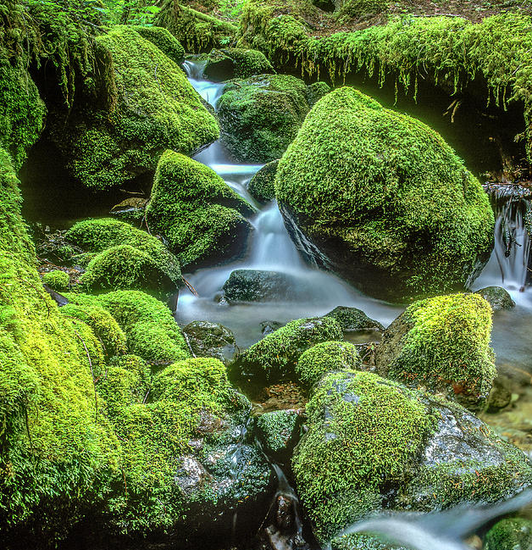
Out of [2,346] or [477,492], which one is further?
[477,492]

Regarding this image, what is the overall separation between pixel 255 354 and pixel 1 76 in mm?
3019

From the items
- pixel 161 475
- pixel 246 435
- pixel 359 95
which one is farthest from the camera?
pixel 359 95

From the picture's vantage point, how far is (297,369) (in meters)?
3.69

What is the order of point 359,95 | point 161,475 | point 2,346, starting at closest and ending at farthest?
point 2,346 → point 161,475 → point 359,95

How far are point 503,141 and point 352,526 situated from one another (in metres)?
6.06

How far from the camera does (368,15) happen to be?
28.5ft

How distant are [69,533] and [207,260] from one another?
167 inches

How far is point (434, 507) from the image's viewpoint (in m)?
2.45

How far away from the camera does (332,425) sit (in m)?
2.67

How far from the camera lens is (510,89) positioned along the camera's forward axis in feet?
19.3

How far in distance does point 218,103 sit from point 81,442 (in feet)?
24.9

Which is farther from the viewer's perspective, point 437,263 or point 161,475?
point 437,263

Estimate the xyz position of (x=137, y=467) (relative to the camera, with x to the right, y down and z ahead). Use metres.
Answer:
(-0.66, 1.00, 2.32)

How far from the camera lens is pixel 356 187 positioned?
4.79 metres

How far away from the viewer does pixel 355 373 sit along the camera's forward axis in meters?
2.98

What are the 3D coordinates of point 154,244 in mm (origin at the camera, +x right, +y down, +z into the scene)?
(-1280, -344, 5344)

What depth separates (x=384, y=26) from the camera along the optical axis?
25.2 ft

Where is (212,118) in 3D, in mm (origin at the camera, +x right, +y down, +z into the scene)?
(-884, -2634, 7810)

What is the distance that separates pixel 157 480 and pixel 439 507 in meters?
1.60

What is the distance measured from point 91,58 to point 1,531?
5245 mm

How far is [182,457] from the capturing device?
2.48 meters

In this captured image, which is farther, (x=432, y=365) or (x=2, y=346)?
(x=432, y=365)
